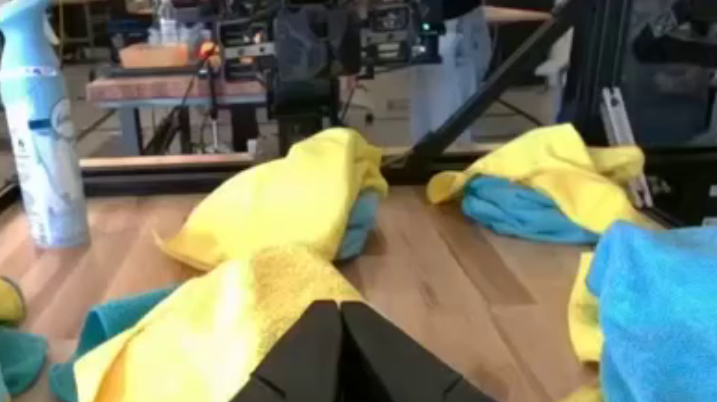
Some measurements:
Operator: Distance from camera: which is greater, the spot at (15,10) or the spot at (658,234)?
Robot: spot at (15,10)
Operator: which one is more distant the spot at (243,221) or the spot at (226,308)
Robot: spot at (243,221)
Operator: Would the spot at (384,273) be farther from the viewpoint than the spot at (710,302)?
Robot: yes
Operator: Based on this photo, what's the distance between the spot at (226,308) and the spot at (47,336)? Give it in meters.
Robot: 0.204
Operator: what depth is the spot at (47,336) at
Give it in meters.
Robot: 0.429
